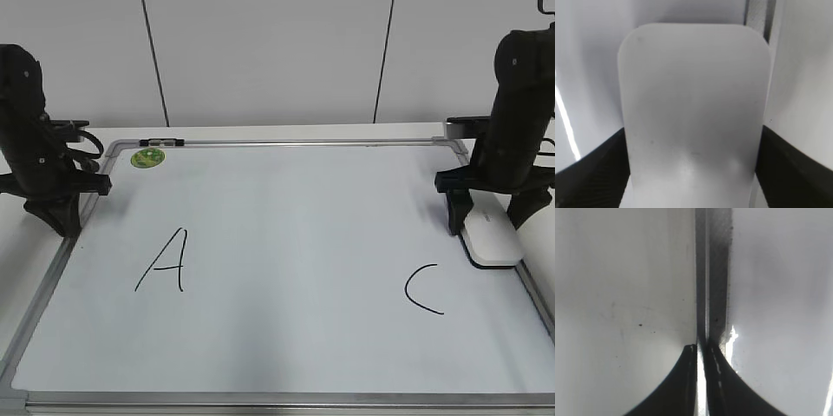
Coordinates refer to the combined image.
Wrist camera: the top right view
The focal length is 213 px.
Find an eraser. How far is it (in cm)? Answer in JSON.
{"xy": [694, 112], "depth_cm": 9.4}
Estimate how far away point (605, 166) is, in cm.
8.5
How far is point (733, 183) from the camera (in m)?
0.11
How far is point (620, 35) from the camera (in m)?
0.11
